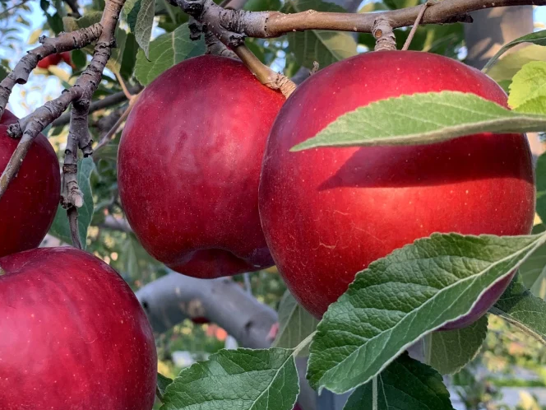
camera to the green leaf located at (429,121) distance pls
31.2 centimeters

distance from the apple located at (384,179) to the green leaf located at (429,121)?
5.4 centimeters

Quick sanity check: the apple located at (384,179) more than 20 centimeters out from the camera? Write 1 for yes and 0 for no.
1

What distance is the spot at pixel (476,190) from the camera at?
36.7 centimeters

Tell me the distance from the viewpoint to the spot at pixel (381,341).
31.8 centimeters

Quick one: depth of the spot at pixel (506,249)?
33.3 centimeters

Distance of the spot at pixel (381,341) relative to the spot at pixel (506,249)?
4.8 centimeters

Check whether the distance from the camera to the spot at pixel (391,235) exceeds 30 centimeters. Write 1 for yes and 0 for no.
1

